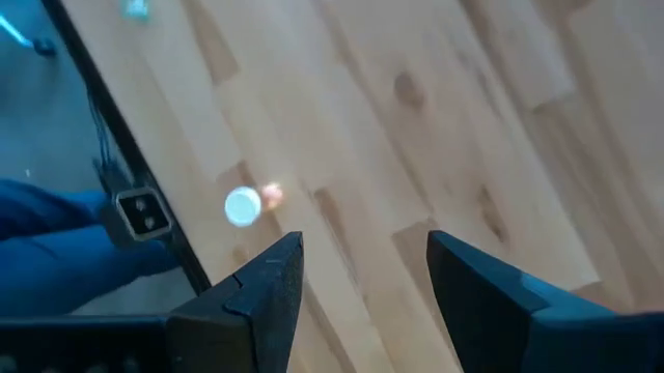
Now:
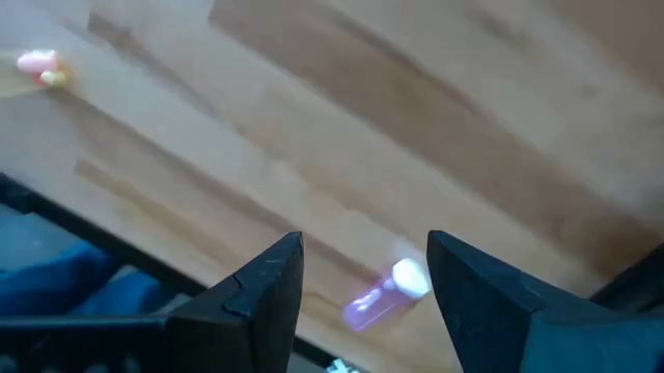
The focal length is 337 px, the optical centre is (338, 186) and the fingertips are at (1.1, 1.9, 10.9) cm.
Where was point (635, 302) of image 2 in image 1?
out of view
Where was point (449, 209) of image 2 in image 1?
out of view
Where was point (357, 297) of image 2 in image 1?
out of view
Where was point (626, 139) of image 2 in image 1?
out of view
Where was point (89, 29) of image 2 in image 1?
[313, 193]
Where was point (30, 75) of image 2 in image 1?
[264, 199]
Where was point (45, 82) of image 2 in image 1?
[268, 206]
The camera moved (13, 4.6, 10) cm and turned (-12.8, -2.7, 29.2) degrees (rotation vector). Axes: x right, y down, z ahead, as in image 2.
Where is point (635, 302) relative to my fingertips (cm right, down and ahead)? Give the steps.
Same point in image 1: out of view, so can't triangulate
Depth ≈ 21.9 cm
Right of the camera ≈ 19.5 cm
Down from the camera ≈ 7.6 cm
Offset = (right, down, depth) - fingertips = (19.5, 7.6, 21.9) - (1.1, 1.9, 10.9) = (18.4, 5.7, 11.0) cm
Would closing now pinch that exact spot? no
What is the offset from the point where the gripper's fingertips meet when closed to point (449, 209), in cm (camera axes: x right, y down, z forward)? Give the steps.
Same point in image 1: out of view, so can't triangulate
Depth ≈ 22.1 cm
Right of the camera = (x - centre x) × depth / focal length = (449 - 338) × 22.1 / 337 = 7.3 cm
Down from the camera = (y - centre y) × depth / focal length = (209 - 186) × 22.1 / 337 = 1.5 cm
Offset = (right, down, depth) - fingertips = (7.3, 1.5, 22.1) - (1.1, 1.9, 10.9) = (6.2, -0.4, 11.2) cm
Would closing now pinch that exact spot? no
